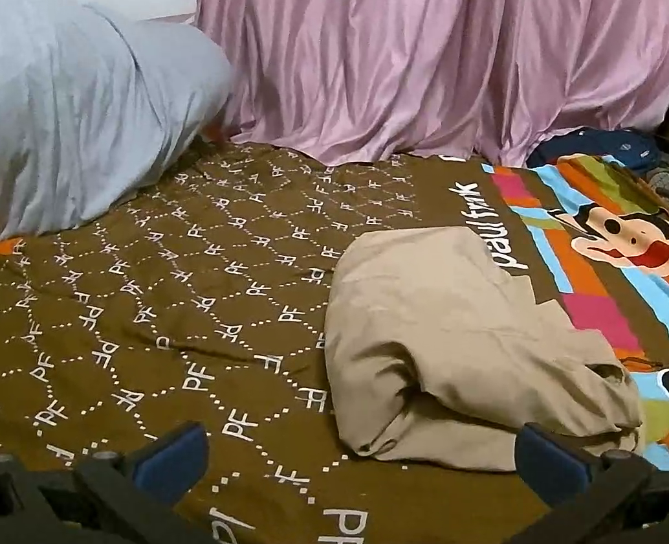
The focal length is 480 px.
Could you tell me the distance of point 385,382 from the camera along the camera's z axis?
0.325 meters

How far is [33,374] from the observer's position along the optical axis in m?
0.388

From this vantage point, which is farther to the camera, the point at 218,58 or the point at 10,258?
the point at 218,58

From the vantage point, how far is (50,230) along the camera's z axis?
69.8 centimetres

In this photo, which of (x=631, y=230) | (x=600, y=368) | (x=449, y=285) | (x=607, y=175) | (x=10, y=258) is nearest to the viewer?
(x=600, y=368)

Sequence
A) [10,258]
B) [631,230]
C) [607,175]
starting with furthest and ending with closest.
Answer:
[607,175]
[631,230]
[10,258]

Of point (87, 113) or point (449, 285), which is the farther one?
point (87, 113)

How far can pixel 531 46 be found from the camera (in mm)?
1318

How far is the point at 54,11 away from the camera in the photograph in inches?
27.31

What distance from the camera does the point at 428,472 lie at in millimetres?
323

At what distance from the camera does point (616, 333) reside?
537mm

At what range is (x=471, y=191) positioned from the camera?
103.8 cm

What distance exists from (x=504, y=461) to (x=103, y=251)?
59.8 centimetres

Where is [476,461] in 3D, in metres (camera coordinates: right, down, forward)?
(0.104, 0.138, 0.321)

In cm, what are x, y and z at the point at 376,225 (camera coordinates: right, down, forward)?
(6.9, -7.9, 80.0)

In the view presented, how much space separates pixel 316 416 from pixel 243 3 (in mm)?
1283

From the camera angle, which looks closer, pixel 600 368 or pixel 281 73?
pixel 600 368

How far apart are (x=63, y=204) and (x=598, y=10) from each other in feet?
5.223

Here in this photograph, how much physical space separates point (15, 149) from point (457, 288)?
0.661 metres

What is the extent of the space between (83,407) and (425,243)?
1.195ft

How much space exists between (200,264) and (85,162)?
327 millimetres

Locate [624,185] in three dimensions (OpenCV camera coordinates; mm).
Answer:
(713, -229, 1022)

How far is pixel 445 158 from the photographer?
1.213 m
